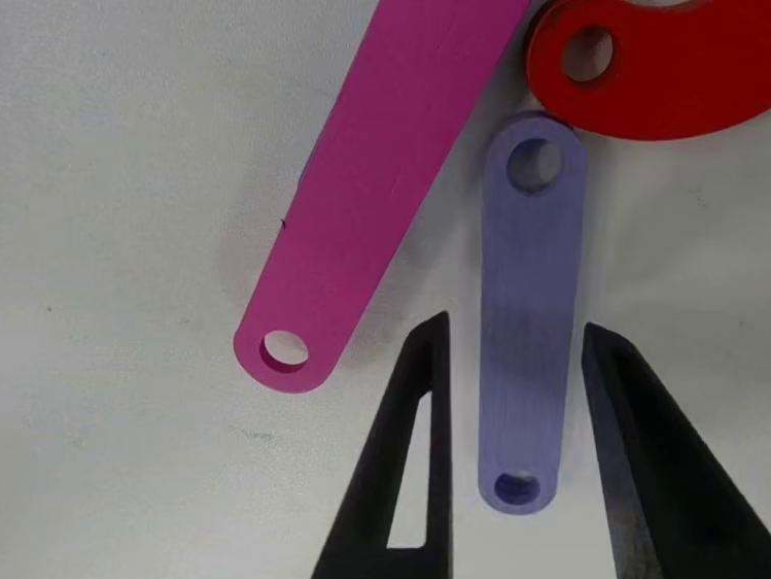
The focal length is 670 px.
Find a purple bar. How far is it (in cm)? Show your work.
Position in the image: (526, 309)
Edge pixels: (481, 310), (573, 315)
Apparent size = √((573 - 481)² + (315 - 310)²) = 92 px
Real size ≈ 1.8 cm
Depth = focal length × real size / apparent size = 670 × 1.8 / 92 = 13.1 cm
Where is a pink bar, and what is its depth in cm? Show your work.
Position in the image: (377, 195)
Edge pixels: (314, 148), (419, 205)
Apparent size = √((419 - 314)² + (205 - 148)²) = 119 px
Real size ≈ 2.0 cm
Depth = focal length × real size / apparent size = 670 × 2.0 / 119 = 11.3 cm
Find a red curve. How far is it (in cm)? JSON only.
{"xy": [701, 62], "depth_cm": 10.4}
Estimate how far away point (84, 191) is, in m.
0.13
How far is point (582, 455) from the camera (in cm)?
15.3
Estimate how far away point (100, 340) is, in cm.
14.4
